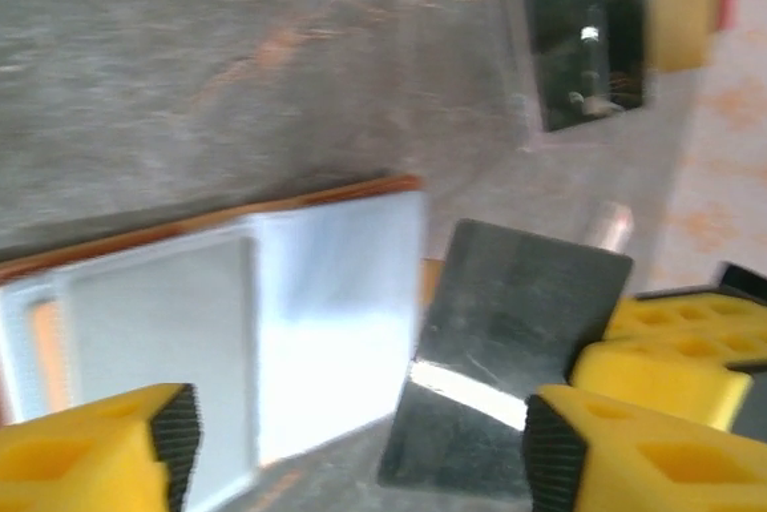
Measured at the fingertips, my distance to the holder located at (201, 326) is 74 mm.
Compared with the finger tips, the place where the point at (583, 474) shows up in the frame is lower.
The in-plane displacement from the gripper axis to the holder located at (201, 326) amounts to 46 mm left and 24 mm down.
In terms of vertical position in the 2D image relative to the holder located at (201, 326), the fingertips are further down.
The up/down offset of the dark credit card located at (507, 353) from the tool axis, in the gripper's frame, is 27 mm down.
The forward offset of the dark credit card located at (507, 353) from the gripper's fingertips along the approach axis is 46 mm.
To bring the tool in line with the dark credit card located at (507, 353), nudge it right.
